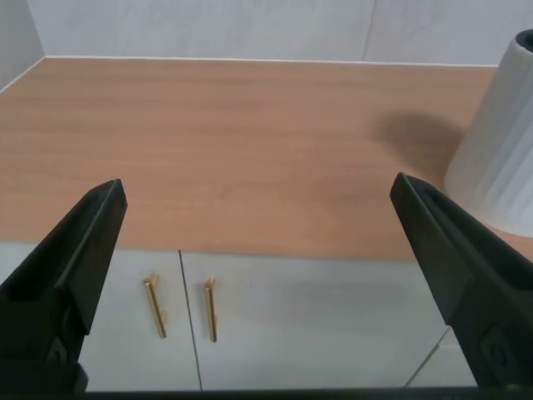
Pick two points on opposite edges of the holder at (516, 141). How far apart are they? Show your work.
True span ≈ 22.5 cm
Opposite edges: (516, 35), (516, 235)
Span in the image = 235 − 35 = 200 px
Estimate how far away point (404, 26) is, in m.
0.79
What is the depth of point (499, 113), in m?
0.39
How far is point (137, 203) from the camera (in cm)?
46.9
